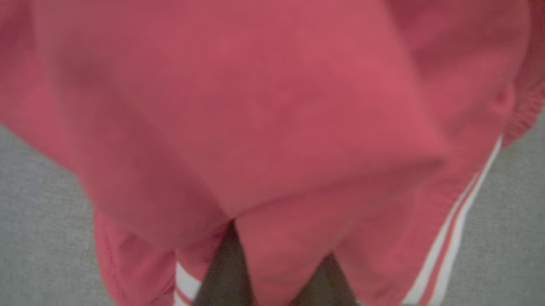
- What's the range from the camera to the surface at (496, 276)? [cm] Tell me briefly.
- The z-distance from the camera to the surface at (496, 276) is 12 centimeters.
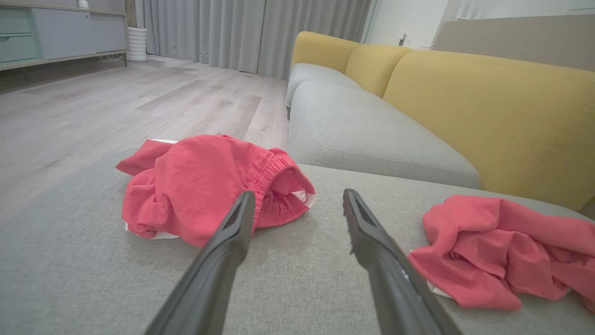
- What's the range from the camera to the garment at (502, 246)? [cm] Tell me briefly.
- The z-distance from the camera to the garment at (502, 246) is 21 centimeters.
